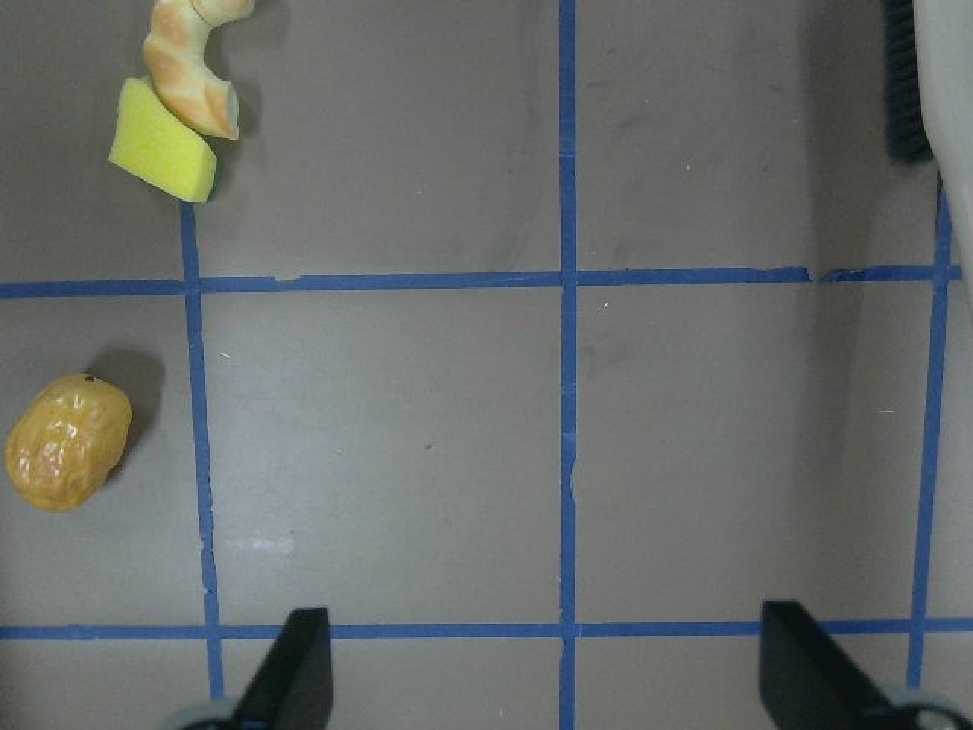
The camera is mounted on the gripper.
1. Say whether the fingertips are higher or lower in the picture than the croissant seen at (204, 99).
Lower.
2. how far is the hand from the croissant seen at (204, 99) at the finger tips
38.2 centimeters.
